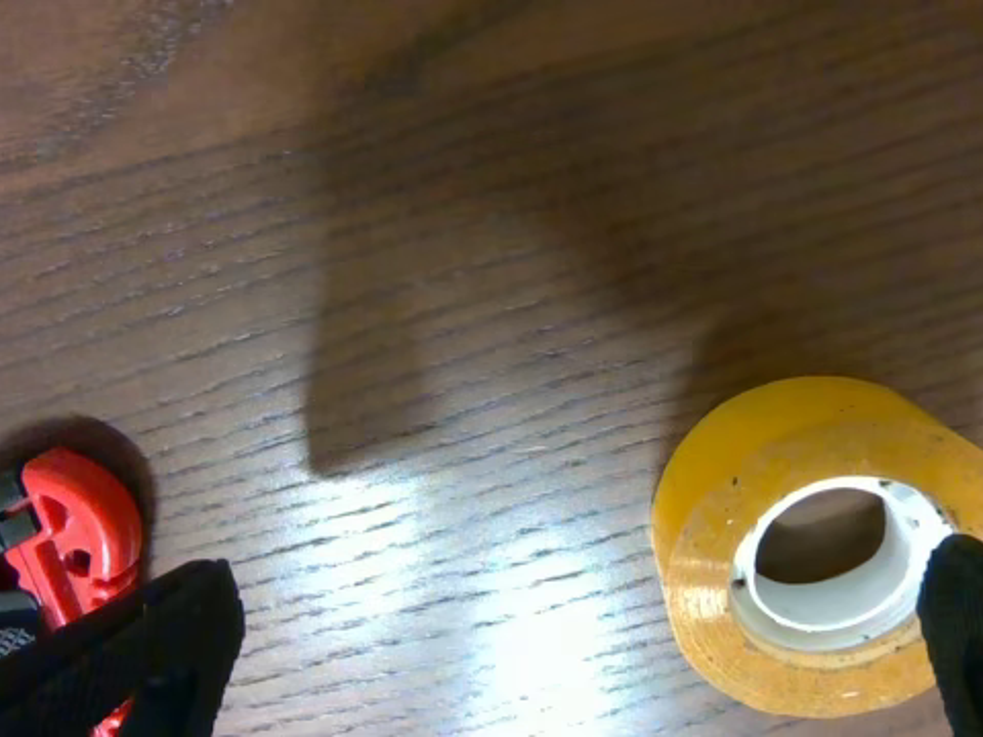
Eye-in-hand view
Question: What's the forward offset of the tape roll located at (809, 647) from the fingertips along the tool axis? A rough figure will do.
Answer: 9 mm

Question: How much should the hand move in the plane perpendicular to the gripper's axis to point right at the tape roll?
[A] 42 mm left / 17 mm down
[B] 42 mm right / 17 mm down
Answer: [B] 42 mm right / 17 mm down

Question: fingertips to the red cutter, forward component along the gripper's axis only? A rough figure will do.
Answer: 17 mm

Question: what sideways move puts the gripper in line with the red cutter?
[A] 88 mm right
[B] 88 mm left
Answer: [B] 88 mm left

